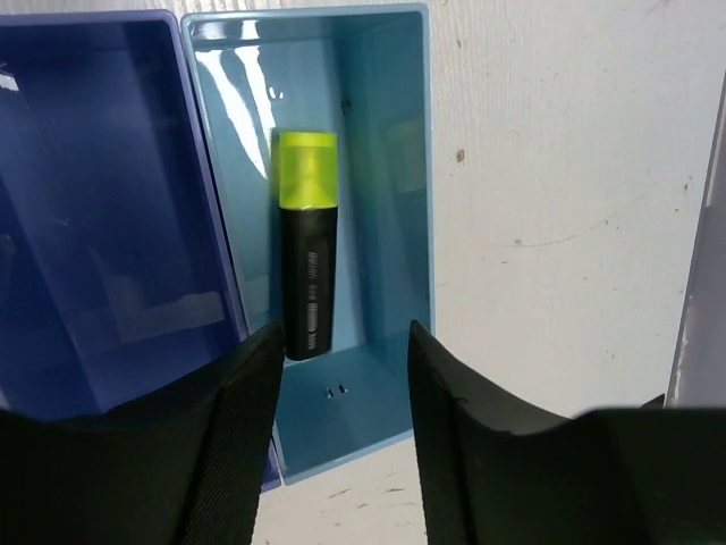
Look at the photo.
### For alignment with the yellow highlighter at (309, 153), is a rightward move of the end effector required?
no

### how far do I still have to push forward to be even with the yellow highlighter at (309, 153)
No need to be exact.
8 centimeters

